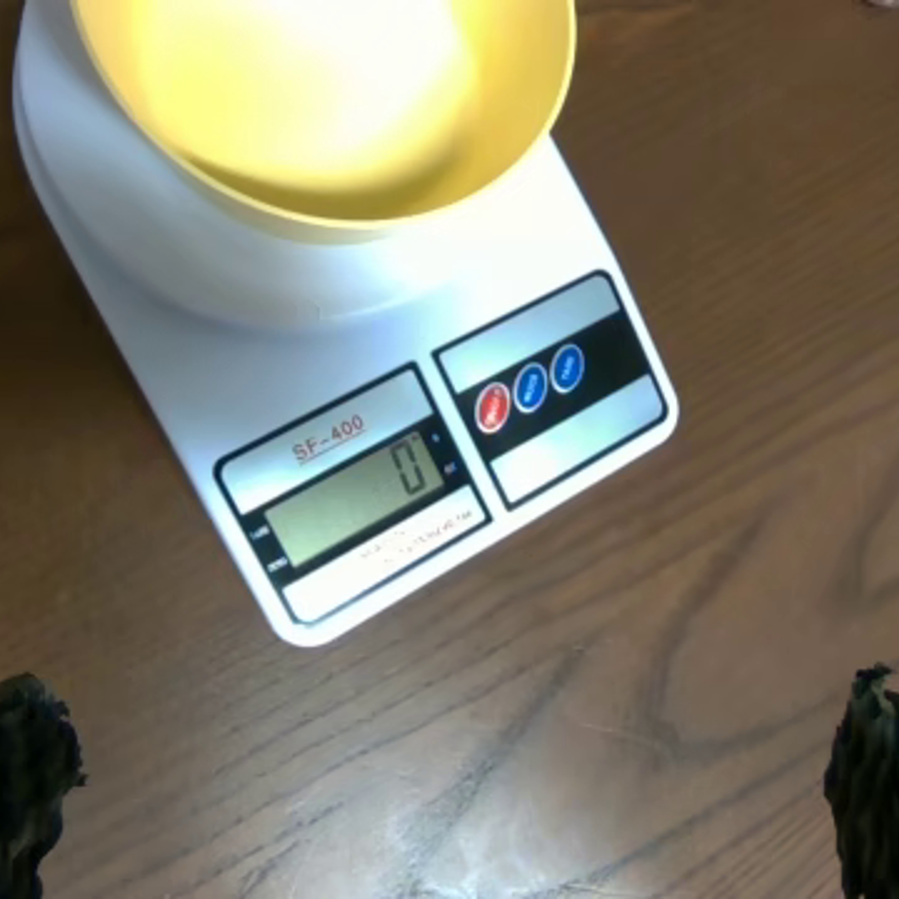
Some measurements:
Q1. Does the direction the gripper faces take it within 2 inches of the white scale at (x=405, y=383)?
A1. Yes

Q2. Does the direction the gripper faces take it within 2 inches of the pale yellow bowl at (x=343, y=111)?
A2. No

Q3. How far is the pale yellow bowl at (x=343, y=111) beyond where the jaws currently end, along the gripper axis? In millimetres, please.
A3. Only counting the approach direction, the pale yellow bowl at (x=343, y=111) is forward of the fingertip plane by 174 millimetres.

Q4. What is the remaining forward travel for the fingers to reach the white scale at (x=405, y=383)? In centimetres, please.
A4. Looking down the gripper's axis, the fingertips are behind the white scale at (x=405, y=383) by 15.7 centimetres.

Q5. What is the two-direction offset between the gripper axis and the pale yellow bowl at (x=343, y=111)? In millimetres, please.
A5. Aligning the claw with the pale yellow bowl at (x=343, y=111) in the gripper's own frame takes 32 millimetres to the left and 58 millimetres up.

